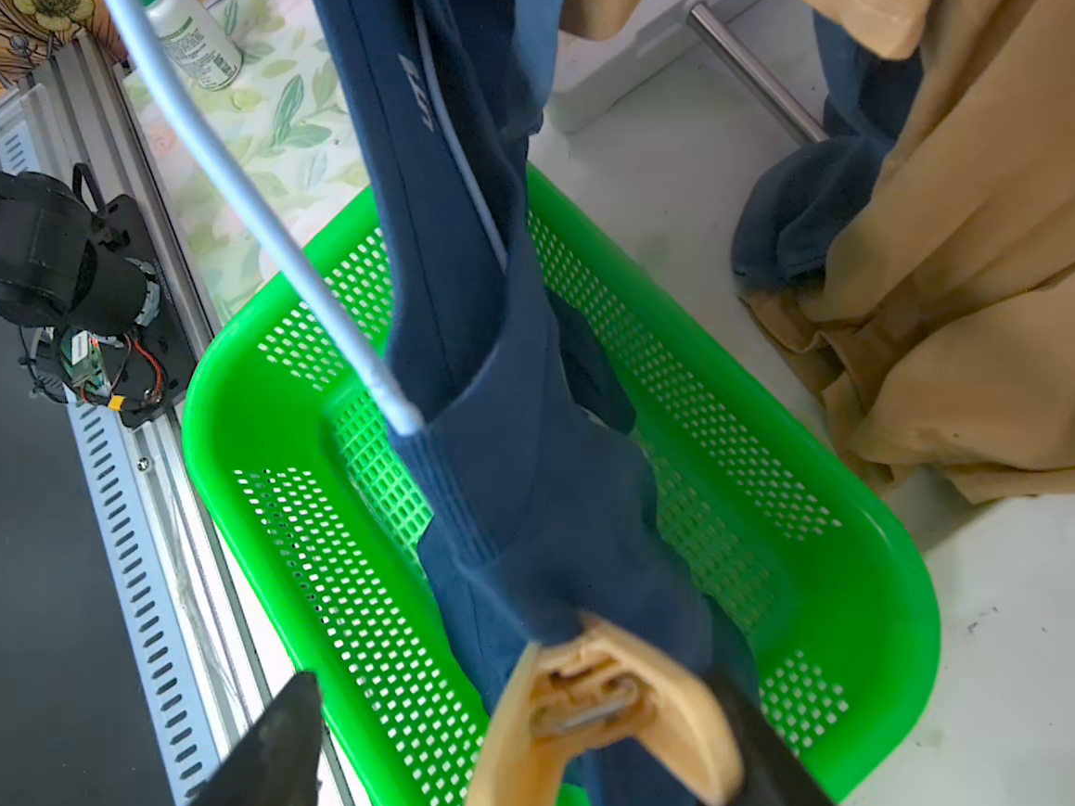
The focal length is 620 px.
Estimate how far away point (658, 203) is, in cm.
44.6
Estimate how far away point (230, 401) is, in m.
0.389
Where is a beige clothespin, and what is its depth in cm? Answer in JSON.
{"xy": [543, 722], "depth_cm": 9.9}
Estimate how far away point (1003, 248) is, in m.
0.272
